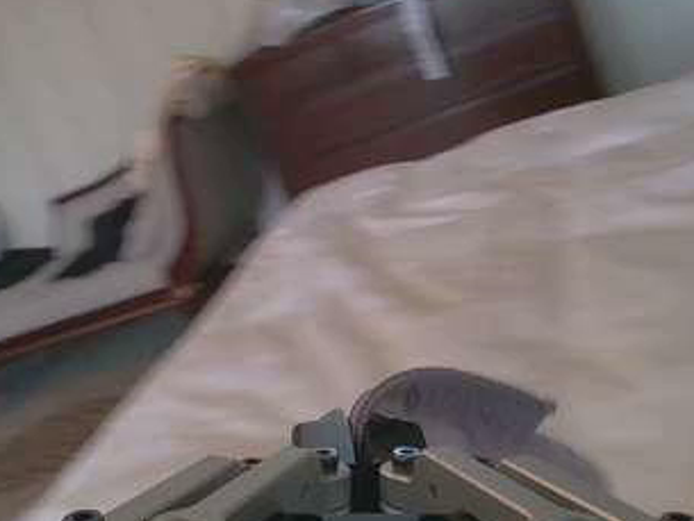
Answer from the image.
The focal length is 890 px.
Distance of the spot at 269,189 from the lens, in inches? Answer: ~146.5 inches
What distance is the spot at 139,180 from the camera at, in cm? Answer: ~308.5 centimeters
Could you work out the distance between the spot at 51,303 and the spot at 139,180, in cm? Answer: ~63.1 centimeters
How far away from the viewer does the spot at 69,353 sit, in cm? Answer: ~387.6 centimeters
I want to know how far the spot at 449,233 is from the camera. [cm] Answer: ~110.6 centimeters
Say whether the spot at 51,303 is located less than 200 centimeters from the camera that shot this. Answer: No
